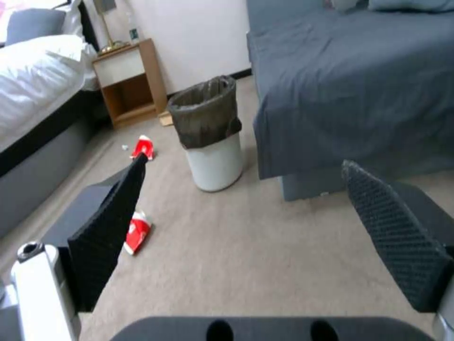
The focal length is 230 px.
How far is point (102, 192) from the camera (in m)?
0.09
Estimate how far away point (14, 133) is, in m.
1.08
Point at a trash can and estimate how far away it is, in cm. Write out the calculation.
Pixel: (204, 110)
Edge pixels: (183, 146), (241, 125)
Size in pixels = sqrt((241 - 183)^2 + (146 - 125)^2) = 62 px
True size ≈ 21.1 cm
Distance = focal length * true size / size in pixels = 230 * 21.1 / 62 = 78.3 cm
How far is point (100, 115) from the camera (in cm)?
201.6
